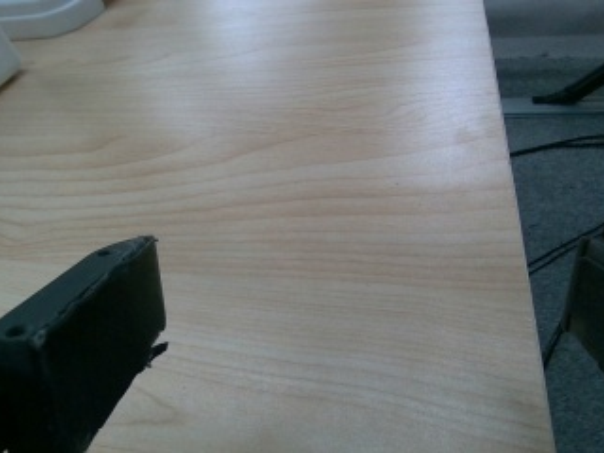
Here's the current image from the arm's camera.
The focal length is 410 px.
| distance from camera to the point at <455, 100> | 20.0 centimetres |
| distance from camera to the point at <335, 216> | 16.2 centimetres |
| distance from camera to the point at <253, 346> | 13.1 centimetres |
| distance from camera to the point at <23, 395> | 5.8 centimetres |
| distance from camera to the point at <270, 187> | 18.1 centimetres |
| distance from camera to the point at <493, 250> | 13.8 centimetres |
